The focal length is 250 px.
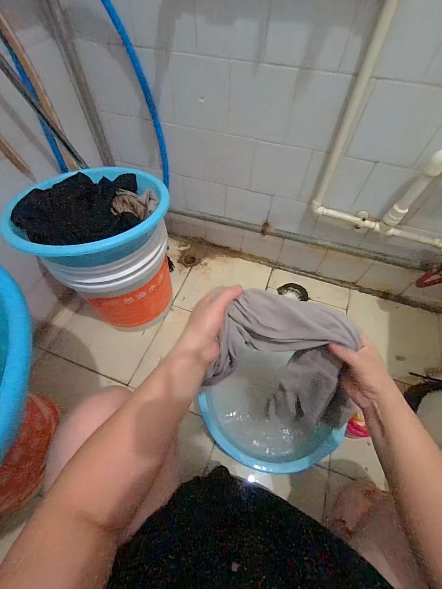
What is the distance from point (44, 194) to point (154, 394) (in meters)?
0.53

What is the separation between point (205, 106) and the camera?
0.64 meters

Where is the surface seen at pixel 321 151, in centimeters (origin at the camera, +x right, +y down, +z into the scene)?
(24.7, -35.2, 62.4)

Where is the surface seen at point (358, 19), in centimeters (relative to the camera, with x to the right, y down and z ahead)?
(23.6, -47.2, 43.4)

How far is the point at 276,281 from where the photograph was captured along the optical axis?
0.97 m

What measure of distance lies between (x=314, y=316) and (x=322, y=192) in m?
0.48

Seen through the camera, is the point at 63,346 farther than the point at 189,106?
Yes

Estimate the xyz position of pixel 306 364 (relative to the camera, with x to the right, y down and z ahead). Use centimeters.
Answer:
(13.4, 11.1, 39.9)

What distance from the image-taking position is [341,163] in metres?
0.62

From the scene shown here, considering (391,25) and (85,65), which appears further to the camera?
(85,65)

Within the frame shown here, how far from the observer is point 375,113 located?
21.15 inches

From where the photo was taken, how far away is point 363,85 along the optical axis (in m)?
0.50

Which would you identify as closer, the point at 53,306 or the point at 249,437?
the point at 249,437

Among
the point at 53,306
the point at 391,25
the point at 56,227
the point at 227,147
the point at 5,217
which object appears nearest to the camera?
the point at 391,25

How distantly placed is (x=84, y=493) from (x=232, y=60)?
0.79m

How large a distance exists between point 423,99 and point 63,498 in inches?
33.22

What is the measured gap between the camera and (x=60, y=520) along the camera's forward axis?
0.23 m

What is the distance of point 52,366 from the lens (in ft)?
2.68

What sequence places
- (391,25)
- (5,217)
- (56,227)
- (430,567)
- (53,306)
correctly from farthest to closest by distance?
(53,306) → (56,227) → (5,217) → (391,25) → (430,567)

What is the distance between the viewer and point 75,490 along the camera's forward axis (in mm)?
253

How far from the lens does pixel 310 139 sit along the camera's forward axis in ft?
2.02

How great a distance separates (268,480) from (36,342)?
792 mm

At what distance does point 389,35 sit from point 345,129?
0.15 metres
